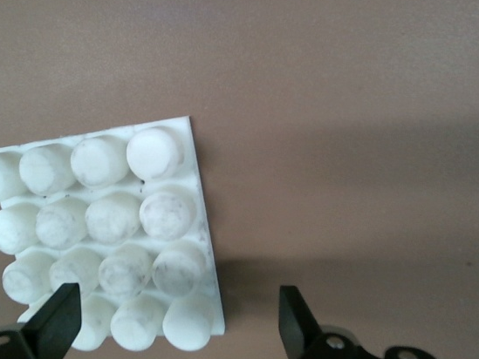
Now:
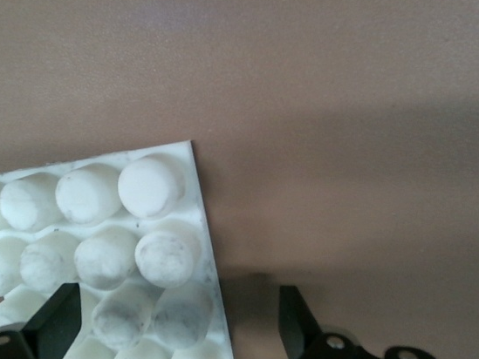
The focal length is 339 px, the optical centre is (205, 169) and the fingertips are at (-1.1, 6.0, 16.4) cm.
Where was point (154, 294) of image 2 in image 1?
[154, 253]
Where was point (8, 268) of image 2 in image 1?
[24, 228]
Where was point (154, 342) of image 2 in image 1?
[154, 297]
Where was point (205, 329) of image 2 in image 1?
[199, 281]
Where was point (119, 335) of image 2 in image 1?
[123, 286]
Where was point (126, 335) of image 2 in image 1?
[129, 286]
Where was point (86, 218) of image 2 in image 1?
[98, 180]
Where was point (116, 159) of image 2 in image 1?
[124, 132]
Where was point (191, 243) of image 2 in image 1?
[188, 203]
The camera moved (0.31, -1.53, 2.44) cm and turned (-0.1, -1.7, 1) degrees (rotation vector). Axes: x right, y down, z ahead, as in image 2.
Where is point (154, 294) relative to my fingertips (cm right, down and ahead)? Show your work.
Same point in image 1: (154, 253)
Lens distortion: small
Without the rotation = (154, 253) rotated by (0.1, 1.7, -1) degrees = (166, 253)
Shift in y = 253 − 294 = -41 px
Pixels from centre = 253 − 169 = 84 px
Depth = (focal length × move down − pixels from centre × move ahead) / shift = (339 × (-1.53) − 84 × 2.44) / (-41) = (-518.67 − 204.96) / (-41) = -723.63 / (-41) = 17.6 cm
Right of the camera = (x − centre x) × depth / focal length = (154 − 205) × 17.6 / 339 = -2.6 cm
Down from the camera = (y − centre y) × depth / focal length = (294 − 169) × 17.6 / 339 = 6.5 cm
From the fingertips = (right, down, depth) − fingertips = (-2.6, 6.5, 17.6) − (-1.1, 6.0, 16.4) = (-1.5, 0.5, 1.2) cm
Between the fingers? maybe
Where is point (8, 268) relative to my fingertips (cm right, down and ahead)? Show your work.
Same point in image 1: (24, 228)
Lens distortion: small
Without the rotation = (24, 228) rotated by (0.1, 1.7, -1) degrees = (38, 230)
Shift in y = 230 − 268 = -38 px
Pixels from centre = 230 − 169 = 61 px
Depth = (focal length × move down − pixels from centre × move ahead) / shift = (339 × (-1.53) − 61 × 2.44) / (-38) = (-518.67 − 148.84) / (-38) = -667.51 / (-38) = 17.6 cm
Right of the camera ≈ -10.4 cm
Down from the camera ≈ 5.2 cm
From the fingertips = (right, down, depth) − fingertips = (-10.4, 5.2, 17.6) − (-1.1, 6.0, 16.4) = (-9.3, -0.8, 1.2) cm
Between the fingers? no
